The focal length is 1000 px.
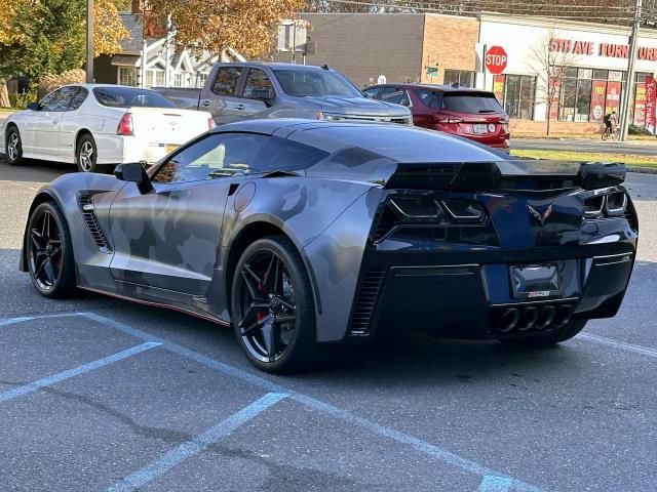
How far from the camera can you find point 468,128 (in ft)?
62.6

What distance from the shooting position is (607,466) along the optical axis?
4258 mm

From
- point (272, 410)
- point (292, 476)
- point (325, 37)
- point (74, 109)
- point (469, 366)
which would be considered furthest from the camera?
point (325, 37)

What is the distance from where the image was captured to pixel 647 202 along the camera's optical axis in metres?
16.0

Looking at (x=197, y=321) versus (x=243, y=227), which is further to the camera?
(x=197, y=321)

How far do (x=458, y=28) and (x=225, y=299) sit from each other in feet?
160

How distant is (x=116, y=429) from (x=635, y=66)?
6037 cm

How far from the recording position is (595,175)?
220 inches

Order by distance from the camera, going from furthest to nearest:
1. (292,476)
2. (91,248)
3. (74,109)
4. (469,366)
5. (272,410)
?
(74,109), (91,248), (469,366), (272,410), (292,476)

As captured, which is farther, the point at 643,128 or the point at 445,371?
the point at 643,128

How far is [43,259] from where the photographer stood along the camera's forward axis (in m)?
7.38

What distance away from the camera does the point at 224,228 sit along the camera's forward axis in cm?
580

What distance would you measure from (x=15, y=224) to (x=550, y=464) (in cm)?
820

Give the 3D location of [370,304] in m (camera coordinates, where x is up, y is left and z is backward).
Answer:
(-0.29, -0.21, -5.01)

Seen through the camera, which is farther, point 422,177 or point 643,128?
point 643,128

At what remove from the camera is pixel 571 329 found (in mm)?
6289

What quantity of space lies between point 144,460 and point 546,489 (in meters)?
1.63

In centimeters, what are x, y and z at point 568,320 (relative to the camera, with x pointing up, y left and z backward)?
(-41, -133, -555)

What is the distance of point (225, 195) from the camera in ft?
19.3

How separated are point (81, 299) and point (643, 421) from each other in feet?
13.6

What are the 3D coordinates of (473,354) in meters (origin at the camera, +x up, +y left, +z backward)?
(-0.66, -0.89, -6.15)

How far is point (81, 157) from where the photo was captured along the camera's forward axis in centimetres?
1611

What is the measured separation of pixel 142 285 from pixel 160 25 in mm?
31402
